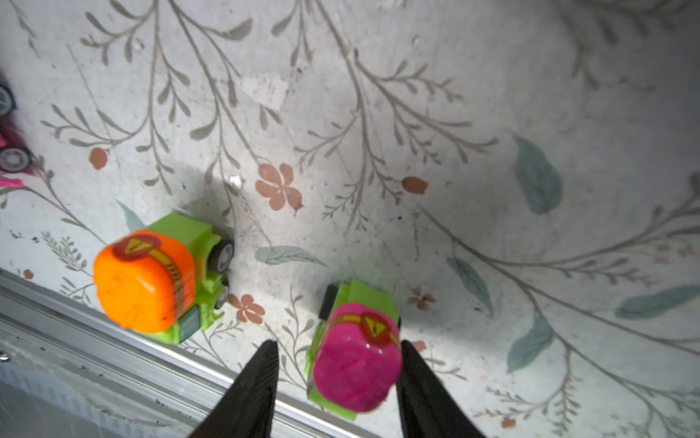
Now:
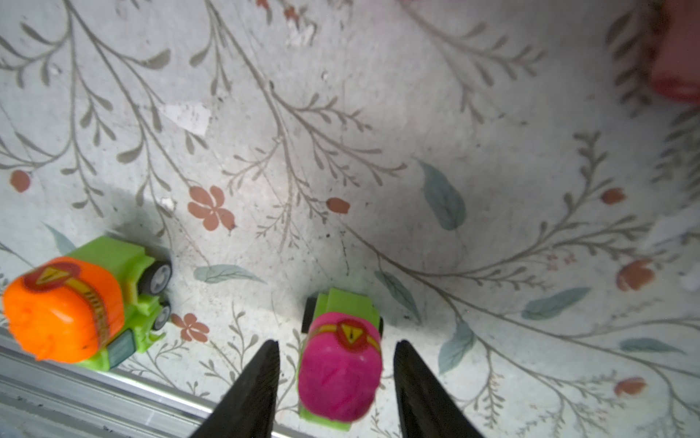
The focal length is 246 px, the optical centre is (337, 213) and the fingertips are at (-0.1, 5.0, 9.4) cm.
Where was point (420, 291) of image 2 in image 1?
[496, 281]
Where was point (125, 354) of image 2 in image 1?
[192, 329]
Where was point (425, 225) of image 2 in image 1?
[512, 208]
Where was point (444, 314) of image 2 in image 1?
[522, 308]
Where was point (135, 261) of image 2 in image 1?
[205, 238]
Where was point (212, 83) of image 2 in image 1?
[292, 53]
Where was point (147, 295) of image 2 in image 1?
[214, 272]
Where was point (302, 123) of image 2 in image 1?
[385, 94]
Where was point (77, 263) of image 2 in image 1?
[157, 236]
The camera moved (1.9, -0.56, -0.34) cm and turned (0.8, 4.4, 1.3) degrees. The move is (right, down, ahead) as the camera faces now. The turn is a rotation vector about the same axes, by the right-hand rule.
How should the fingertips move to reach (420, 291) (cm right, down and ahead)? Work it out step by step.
Match in image 1: (496, 281)
Lens distortion: small
Without the rotation = (496, 281) rotated by (-0.8, -4.4, -1.3) degrees = (472, 278)
Disparity in x = 472 - 420 = 52 px
Pixels from centre = 472 - 337 = 135 px
Depth = (focal length × move right - pixels from centre × move ahead) / disparity = (246 × 1.9 - 135 × (-0.34)) / 52 = (467.4 - (-45.9)) / 52 = 513.3 / 52 = 9.9 cm
Right of the camera ≈ 3.3 cm
Down from the camera ≈ 2.9 cm
From the fingertips = (right, down, depth) - fingertips = (3.3, 2.9, 9.9) - (-0.1, 5.0, 9.4) = (3.4, -2.1, 0.5) cm
Is that point where the fingertips would close? maybe
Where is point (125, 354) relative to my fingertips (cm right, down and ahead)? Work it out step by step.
Match in image 1: (192, 329)
Lens distortion: small
Without the rotation = (192, 329) rotated by (-0.8, -4.4, -1.3) degrees = (167, 343)
Disparity in x = 167 - 125 = 42 px
Pixels from centre = 167 - 337 = -170 px
Depth = (focal length × move right - pixels from centre × move ahead) / disparity = (246 × 1.9 - (-170) × (-0.34)) / 42 = (467.4 - 57.8) / 42 = 409.6 / 42 = 9.8 cm
Right of the camera ≈ -8.5 cm
Down from the camera ≈ 5.2 cm
From the fingertips = (right, down, depth) - fingertips = (-8.5, 5.2, 9.8) - (-0.1, 5.0, 9.4) = (-8.4, 0.2, 0.4) cm
Is that point where the fingertips would close? no
